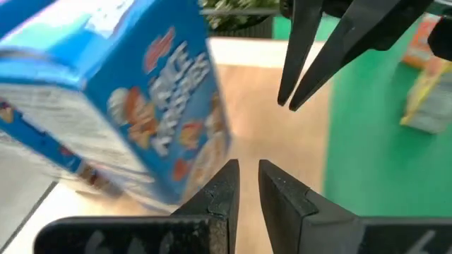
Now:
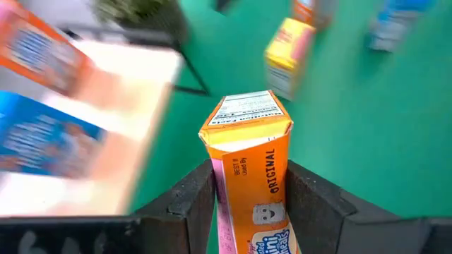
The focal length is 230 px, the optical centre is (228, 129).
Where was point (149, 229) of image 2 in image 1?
on the gripper
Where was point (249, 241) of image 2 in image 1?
out of view
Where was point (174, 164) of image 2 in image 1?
hidden
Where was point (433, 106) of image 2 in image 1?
out of view
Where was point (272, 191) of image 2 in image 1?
moved
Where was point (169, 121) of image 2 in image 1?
hidden
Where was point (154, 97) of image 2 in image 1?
hidden
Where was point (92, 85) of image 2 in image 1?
hidden
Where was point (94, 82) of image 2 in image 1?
hidden
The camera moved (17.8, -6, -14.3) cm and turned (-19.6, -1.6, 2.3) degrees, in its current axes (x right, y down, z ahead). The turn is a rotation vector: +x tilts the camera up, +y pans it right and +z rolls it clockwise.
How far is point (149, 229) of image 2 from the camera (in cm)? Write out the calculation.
Match in image 1: it moves with the camera, so can't triangulate
Estimated depth ≈ 3.8 cm
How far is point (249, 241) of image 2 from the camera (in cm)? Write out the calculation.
Match in image 1: out of view, so can't triangulate
Estimated depth ≈ 10.0 cm
